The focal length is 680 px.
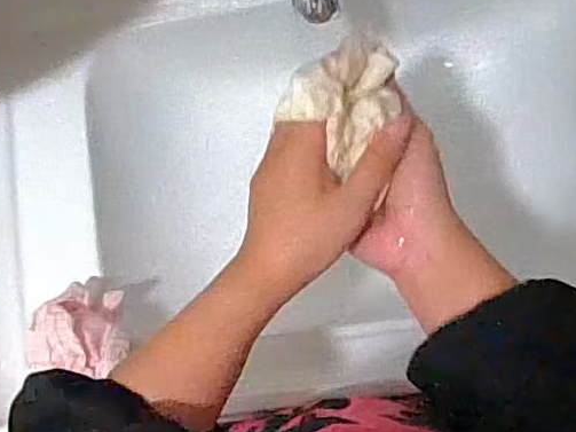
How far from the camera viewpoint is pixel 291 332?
22.83 inches

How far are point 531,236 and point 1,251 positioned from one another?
0.493 m

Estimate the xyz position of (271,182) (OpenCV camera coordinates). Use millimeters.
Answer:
(-10, -19, 407)

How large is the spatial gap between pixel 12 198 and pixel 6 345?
0.429 ft

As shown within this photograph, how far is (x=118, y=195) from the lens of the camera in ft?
2.077

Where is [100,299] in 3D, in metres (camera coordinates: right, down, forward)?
(-0.162, 0.073, 0.575)

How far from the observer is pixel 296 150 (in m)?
0.403

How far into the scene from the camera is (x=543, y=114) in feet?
2.097

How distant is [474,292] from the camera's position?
39.4 cm

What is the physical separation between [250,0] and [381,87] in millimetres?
292

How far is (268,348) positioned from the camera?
57.3cm

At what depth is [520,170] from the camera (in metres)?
0.662

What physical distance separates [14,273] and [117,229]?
0.098 metres

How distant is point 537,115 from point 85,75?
0.424 meters

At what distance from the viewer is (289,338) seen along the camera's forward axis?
57.8 cm

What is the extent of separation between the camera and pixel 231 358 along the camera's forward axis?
0.376 m

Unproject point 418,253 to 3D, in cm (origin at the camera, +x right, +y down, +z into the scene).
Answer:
(7.8, 2.3, 40.5)
